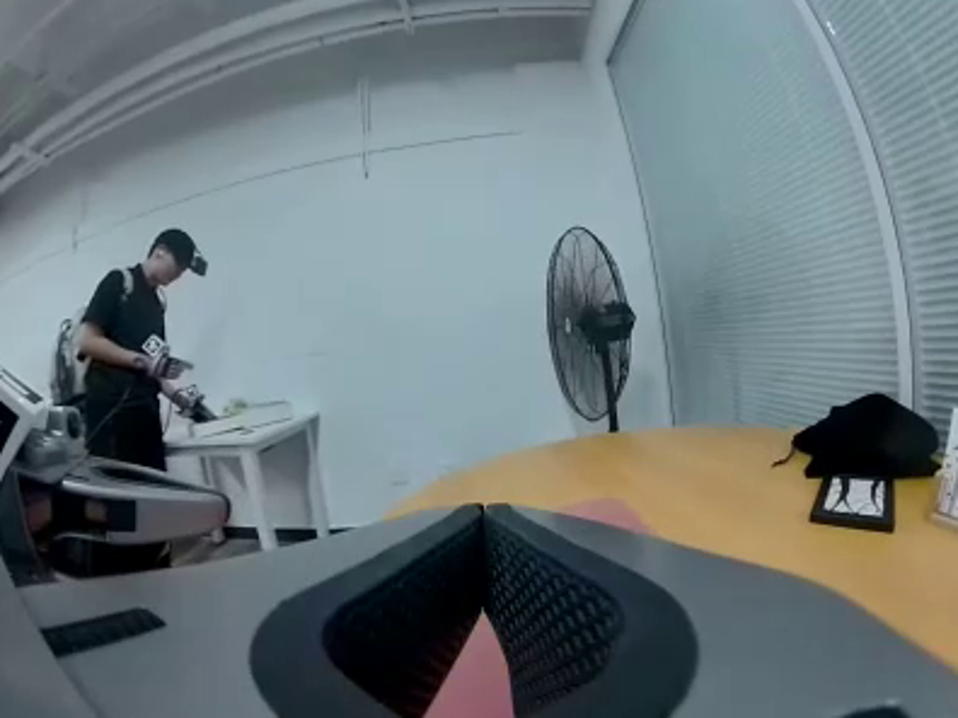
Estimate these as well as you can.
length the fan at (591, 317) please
approx. 0.76 meters

